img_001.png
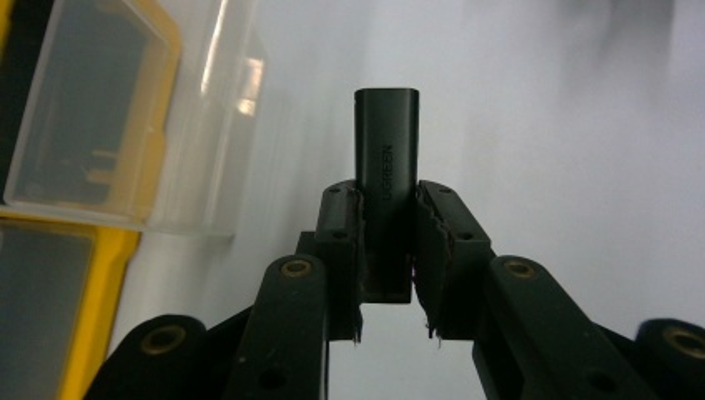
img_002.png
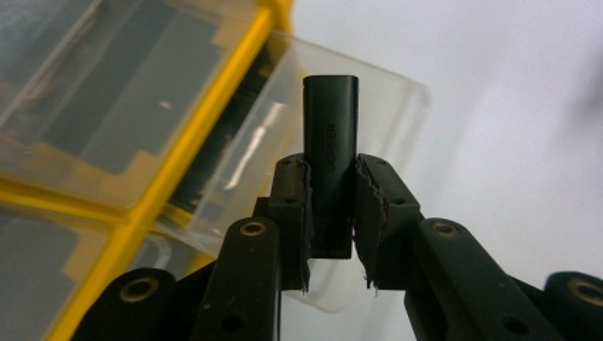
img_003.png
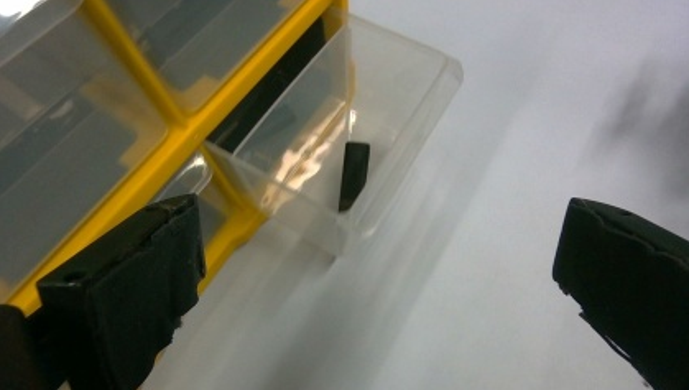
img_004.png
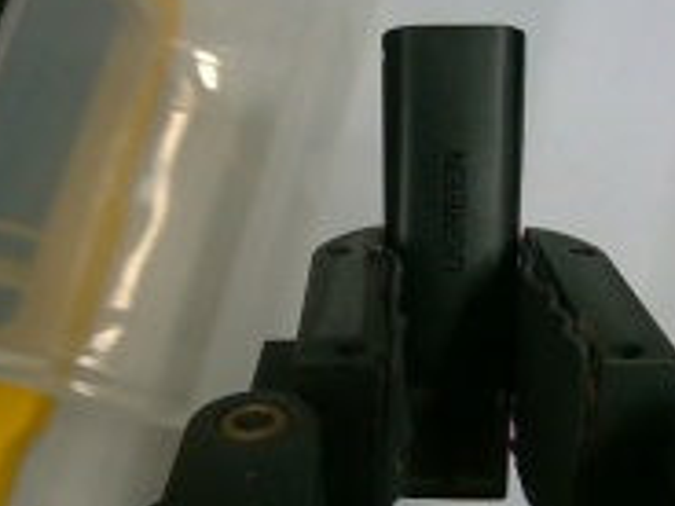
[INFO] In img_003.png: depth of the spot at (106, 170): 145 mm
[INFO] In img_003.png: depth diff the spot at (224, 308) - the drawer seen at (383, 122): -60 mm
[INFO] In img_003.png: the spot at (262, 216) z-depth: 252 mm
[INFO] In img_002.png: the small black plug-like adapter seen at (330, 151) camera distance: 91 mm
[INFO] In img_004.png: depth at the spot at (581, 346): 74 mm
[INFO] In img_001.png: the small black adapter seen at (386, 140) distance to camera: 90 mm
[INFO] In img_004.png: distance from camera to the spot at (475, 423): 95 mm
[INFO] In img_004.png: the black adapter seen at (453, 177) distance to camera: 91 mm
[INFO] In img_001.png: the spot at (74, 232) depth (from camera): 210 mm
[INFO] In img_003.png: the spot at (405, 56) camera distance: 217 mm
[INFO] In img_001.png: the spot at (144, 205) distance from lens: 228 mm
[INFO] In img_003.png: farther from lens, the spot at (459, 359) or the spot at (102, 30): the spot at (459, 359)
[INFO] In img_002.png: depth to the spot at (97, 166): 132 mm
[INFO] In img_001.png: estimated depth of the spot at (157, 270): 233 mm
